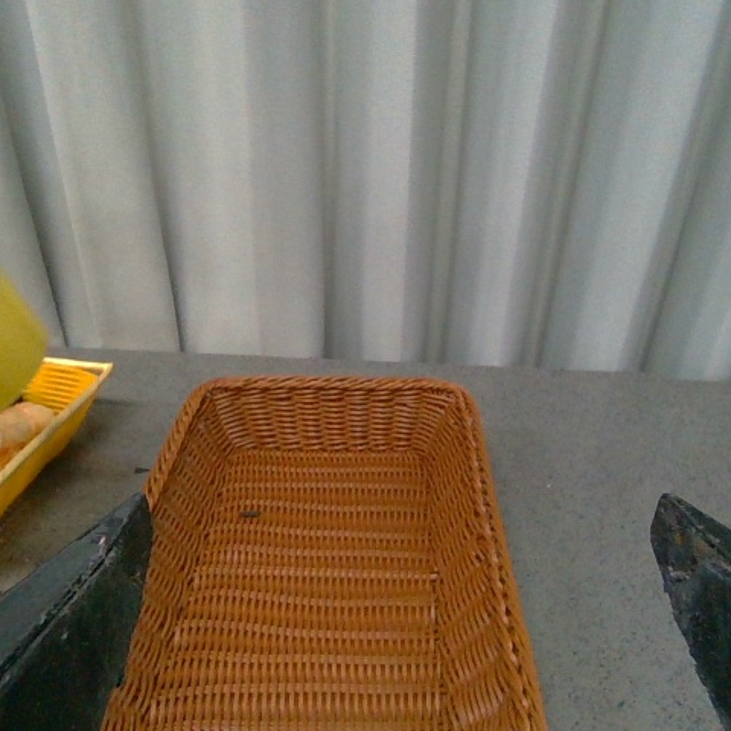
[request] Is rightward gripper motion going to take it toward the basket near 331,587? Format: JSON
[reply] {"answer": false}
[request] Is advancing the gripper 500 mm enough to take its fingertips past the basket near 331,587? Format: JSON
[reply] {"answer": true}
